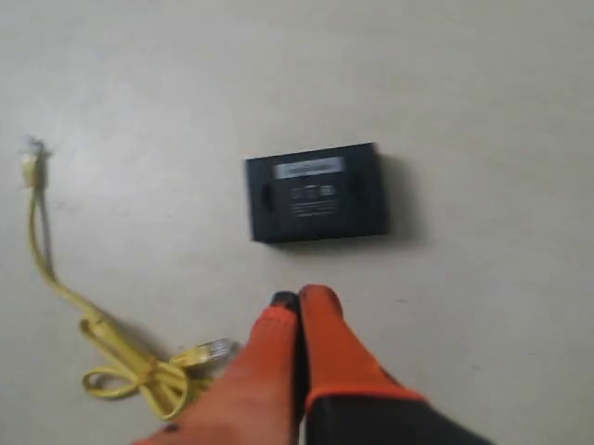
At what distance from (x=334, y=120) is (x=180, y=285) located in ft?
0.49

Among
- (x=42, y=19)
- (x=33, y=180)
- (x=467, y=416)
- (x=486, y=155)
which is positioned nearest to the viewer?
(x=467, y=416)

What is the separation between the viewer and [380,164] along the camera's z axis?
0.949ft

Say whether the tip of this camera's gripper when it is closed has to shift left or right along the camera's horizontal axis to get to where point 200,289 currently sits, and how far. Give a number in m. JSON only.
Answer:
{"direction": "left", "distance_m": 0.065}

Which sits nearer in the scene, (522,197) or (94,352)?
(522,197)

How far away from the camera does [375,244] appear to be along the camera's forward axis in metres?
0.28

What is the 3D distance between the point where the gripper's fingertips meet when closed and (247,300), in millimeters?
179

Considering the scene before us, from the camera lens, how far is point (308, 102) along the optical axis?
1.019 feet

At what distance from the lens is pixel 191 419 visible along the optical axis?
6.6 centimetres

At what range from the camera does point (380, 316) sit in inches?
10.70

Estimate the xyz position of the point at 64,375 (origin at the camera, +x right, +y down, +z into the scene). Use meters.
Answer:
(-0.158, 0.118, 0.316)

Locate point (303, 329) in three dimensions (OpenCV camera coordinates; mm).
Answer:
(2, 27, 97)

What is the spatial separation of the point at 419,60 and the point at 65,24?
28.7 cm

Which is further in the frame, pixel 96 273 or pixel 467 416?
pixel 96 273

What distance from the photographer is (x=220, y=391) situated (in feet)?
0.24

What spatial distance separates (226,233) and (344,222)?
0.285 feet

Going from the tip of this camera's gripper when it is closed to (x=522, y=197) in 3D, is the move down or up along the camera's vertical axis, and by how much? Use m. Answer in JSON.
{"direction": "up", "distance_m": 0.038}

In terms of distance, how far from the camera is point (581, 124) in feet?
0.87

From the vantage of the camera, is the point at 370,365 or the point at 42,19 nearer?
the point at 370,365

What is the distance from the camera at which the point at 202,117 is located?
1.080 feet

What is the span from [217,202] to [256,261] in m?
0.05

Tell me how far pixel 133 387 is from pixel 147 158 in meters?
0.15

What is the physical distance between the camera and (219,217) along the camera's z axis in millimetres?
310

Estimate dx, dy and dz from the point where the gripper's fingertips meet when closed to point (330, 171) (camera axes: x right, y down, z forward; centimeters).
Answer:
(1.9, -5.3, 15.1)

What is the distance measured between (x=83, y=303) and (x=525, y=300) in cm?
28.0

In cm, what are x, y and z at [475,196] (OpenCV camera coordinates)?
(10.6, -0.5, 27.1)

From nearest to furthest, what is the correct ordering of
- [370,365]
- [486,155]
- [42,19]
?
[370,365]
[486,155]
[42,19]
